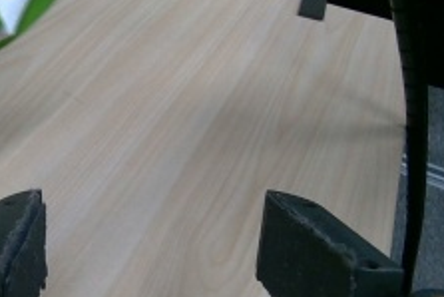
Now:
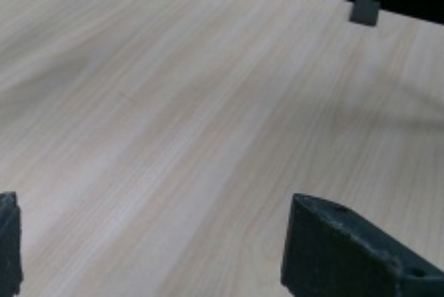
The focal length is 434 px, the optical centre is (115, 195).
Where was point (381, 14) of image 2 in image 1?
[328, 9]
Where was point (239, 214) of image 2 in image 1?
[185, 218]
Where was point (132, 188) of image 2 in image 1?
[76, 194]
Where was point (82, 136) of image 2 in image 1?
[25, 139]
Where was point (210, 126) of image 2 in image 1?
[157, 126]
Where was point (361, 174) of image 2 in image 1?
[306, 173]
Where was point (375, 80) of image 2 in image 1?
[321, 76]
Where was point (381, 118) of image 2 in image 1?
[326, 115]
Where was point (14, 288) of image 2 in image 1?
on the gripper
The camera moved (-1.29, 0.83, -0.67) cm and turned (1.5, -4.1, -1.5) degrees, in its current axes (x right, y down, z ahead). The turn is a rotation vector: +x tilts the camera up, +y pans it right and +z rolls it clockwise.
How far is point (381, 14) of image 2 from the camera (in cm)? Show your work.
Match in image 1: (328, 9)
Lens distortion: small
Corrected for the turn = (328, 9) rotated by (-1.5, 4.1, 1.5) degrees = (370, 22)
Parallax in x = 370 - 381 = -11 px
Pixels from centre = 370 - 115 = 255 px
Depth = (focal length * move right - pixels from centre * move ahead) / parallax = (434 * (-1.29) - 255 * (-0.67)) / (-11) = (-559.86 - (-170.85)) / (-11) = -389.01 / (-11) = 35.4 cm
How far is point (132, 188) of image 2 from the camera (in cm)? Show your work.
Match in image 1: (76, 194)
Lens distortion: small
Corrected for the turn = (76, 194) rotated by (-1.5, 4.1, 1.5) degrees = (107, 205)
Parallax in x = 107 - 132 = -25 px
Pixels from centre = 107 - 115 = -8 px
Depth = (focal length * move right - pixels from centre * move ahead) / parallax = (434 * (-1.29) - (-8) * (-0.67)) / (-25) = (-559.86 - 5.36) / (-25) = -565.22 / (-25) = 22.6 cm
